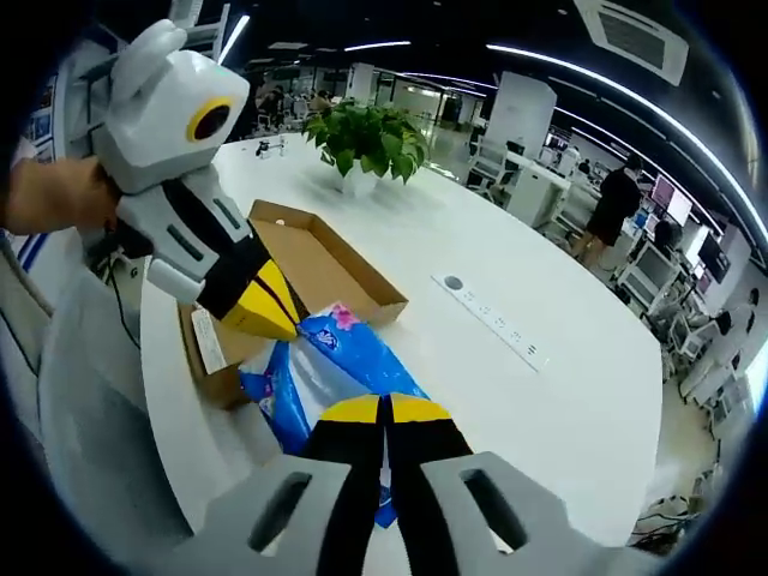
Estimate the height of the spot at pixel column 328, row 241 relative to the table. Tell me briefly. Its height is 3.1 centimeters.
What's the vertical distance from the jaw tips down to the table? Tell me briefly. I'd estimate 19.6 centimeters.
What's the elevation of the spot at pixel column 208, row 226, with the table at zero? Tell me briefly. It's 24.6 centimeters up.
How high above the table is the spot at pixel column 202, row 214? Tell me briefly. It's 25.3 centimeters up.
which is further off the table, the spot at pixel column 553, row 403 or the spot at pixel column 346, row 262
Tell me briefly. It's the spot at pixel column 346, row 262.
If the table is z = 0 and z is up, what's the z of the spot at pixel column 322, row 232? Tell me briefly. It's 3.7 centimeters up.
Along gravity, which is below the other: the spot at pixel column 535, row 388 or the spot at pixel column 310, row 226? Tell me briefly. The spot at pixel column 535, row 388 is lower.
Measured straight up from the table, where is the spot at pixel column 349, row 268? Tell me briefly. It's 2.2 centimeters up.
